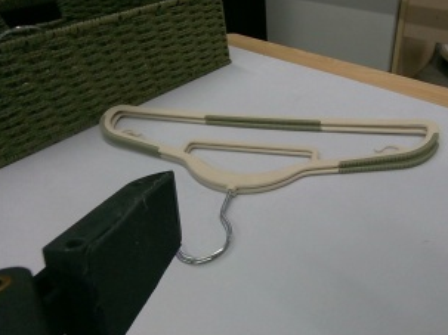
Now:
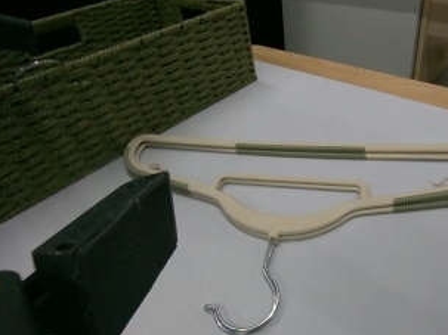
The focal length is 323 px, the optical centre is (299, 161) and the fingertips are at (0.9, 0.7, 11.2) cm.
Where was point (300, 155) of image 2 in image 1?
[263, 126]
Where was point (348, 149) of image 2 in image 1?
[305, 122]
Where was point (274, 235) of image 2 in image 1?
[231, 188]
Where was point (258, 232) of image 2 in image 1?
[217, 185]
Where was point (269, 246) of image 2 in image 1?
[226, 197]
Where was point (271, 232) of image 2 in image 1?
[229, 185]
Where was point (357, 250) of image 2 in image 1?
[303, 201]
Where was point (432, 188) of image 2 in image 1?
[373, 153]
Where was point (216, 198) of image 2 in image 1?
[183, 158]
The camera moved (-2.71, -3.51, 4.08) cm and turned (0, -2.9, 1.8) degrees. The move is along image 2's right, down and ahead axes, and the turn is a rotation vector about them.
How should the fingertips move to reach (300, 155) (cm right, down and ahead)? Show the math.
Match in image 1: (263, 126)
Lens distortion: small
Corrected for the turn = (263, 126) rotated by (0, 2.9, -1.8) degrees = (278, 127)
Shift in y = 127 - 155 = -28 px
Pixels from centre = 127 - 161 = -34 px
Depth = (focal length * move down - pixels from centre * move ahead) / shift = (323 * (-3.51) - (-34) * 4.08) / (-28) = (-1133.73 - (-138.72)) / (-28) = -995.01 / (-28) = 35.5 cm
Right of the camera = (x - centre x) * depth / focal length = (300 - 299) * 35.5 / 323 = 0.1 cm
Down from the camera = (y - centre y) * depth / focal length = (155 - 161) * 35.5 / 323 = -0.7 cm
From the fingertips = (right, down, depth) - fingertips = (0.1, -0.7, 35.5) - (0.9, 0.7, 11.2) = (-0.8, -1.4, 24.3) cm
Between the fingers? no
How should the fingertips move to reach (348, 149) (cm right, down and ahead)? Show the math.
Match in image 1: (305, 122)
Lens distortion: small
Corrected for the turn = (305, 122) rotated by (0, 2.9, -1.8) degrees = (320, 121)
Shift in x = 320 - 348 = -28 px
Pixels from centre = 320 - 299 = 21 px
Depth = (focal length * move right - pixels from centre * move ahead) / shift = (323 * (-2.71) - 21 * 4.08) / (-28) = (-875.33 - 85.68) / (-28) = -961.01 / (-28) = 34.3 cm
Right of the camera = (x - centre x) * depth / focal length = (348 - 299) * 34.3 / 323 = 5.2 cm
Down from the camera = (y - centre y) * depth / focal length = (149 - 161) * 34.3 / 323 = -1.3 cm
From the fingertips = (right, down, depth) - fingertips = (5.2, -1.3, 34.3) - (0.9, 0.7, 11.2) = (4.3, -2.0, 23.1) cm
Between the fingers? no
